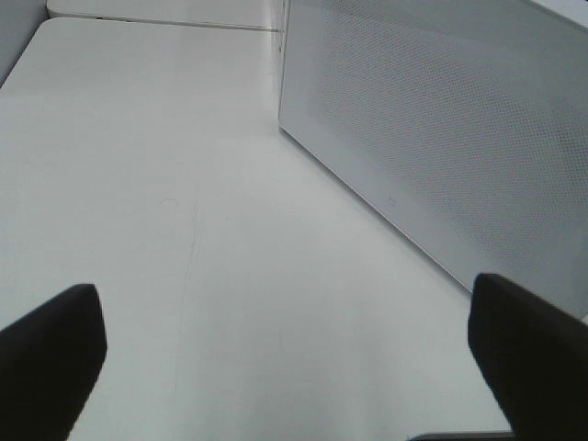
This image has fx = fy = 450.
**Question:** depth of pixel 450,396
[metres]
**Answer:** 0.366 m.

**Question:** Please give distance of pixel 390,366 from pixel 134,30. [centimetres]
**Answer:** 58.1 cm.

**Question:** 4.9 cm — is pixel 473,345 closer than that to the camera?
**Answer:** No.

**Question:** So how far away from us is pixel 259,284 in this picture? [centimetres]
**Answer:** 41.7 cm.

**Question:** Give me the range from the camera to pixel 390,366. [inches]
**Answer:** 14.9 in.

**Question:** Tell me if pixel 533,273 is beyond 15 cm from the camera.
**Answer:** Yes.

